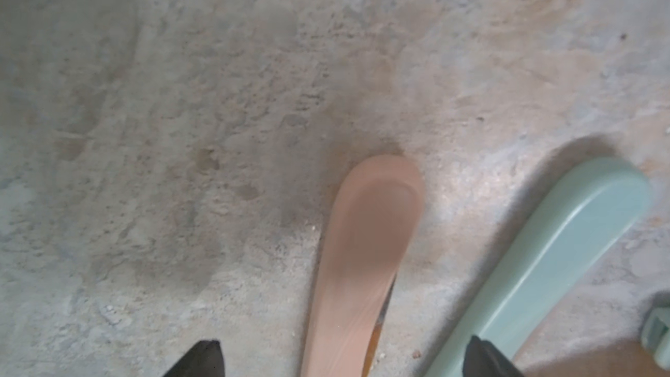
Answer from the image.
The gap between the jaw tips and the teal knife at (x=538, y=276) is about 6 cm.
